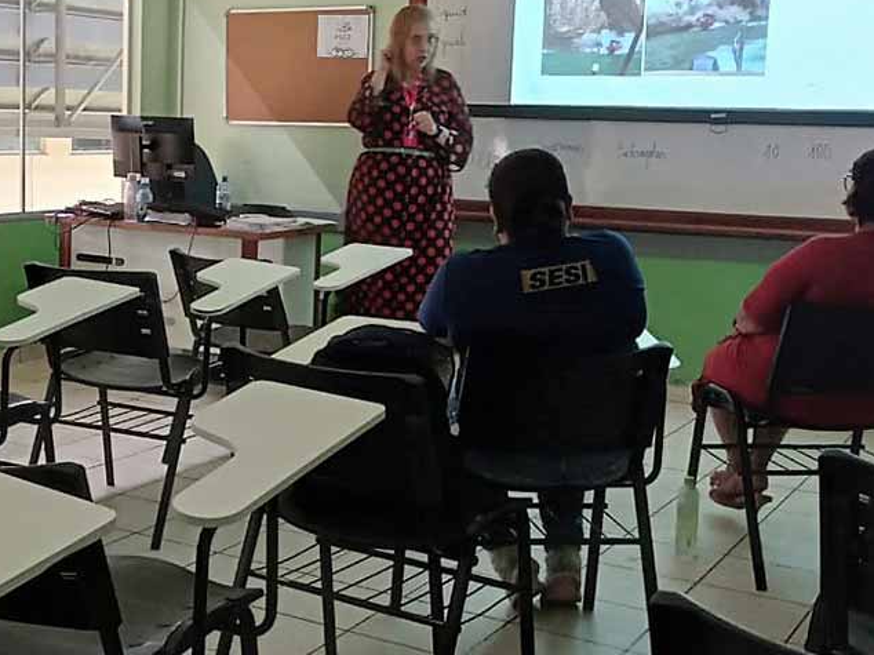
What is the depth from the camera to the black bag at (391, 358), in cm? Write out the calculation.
Opposite edges: (315, 352), (452, 374)
Actual size parallel to the image plane ≈ 27.3 cm
Size in pixels = √((452 − 315)² + (374 − 352)²) = 139 px
Focal length ≈ 1190 px
Depth = focal length × actual size ÷ size in pixels = 1190 × 27.3 ÷ 139 = 233.7 cm
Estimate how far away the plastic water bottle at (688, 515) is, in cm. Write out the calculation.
Opposite edges: (690, 476), (685, 554)
Actual size parallel to the image plane ≈ 23.5 cm
Size in pixels = √((690 − 685)² + (554 − 476)²) = 78 px
Depth = focal length × actual size ÷ size in pixels = 1190 × 23.5 ÷ 78 = 358.5 cm
